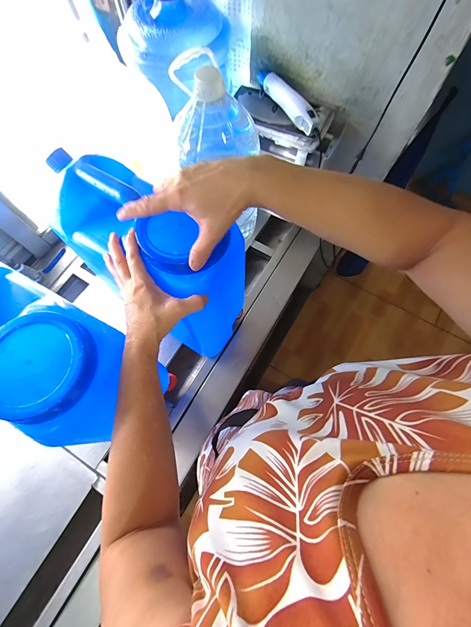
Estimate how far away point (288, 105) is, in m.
0.647
